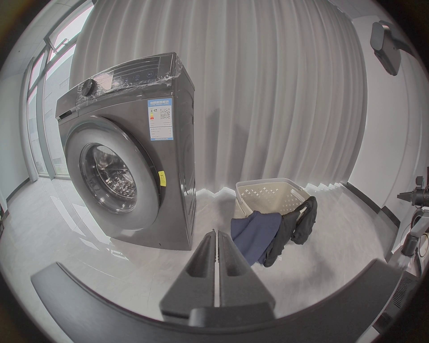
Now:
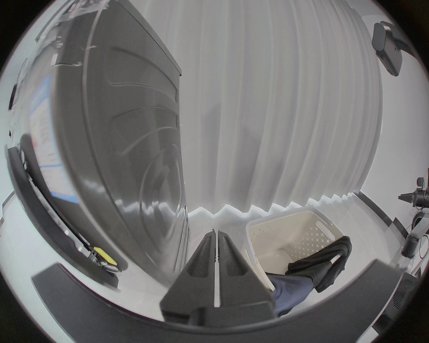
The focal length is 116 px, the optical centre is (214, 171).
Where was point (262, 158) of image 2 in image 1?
[250, 148]
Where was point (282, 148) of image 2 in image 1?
[266, 140]
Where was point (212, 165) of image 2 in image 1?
[213, 153]
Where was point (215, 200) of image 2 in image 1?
[215, 182]
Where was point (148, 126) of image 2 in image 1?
[186, 121]
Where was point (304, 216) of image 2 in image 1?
[281, 187]
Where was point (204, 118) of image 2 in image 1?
[208, 119]
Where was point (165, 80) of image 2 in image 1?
[190, 98]
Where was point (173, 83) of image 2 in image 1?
[192, 98]
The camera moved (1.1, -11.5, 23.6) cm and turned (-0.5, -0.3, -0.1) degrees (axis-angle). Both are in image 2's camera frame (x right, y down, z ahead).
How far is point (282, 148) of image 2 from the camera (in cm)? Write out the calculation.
Same point in image 1: (266, 140)
Lens distortion: too large to triangulate
Depth: about 63.1 cm
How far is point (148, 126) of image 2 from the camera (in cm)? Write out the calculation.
Same point in image 1: (186, 121)
Lens distortion: too large to triangulate
Depth: about 17.7 cm
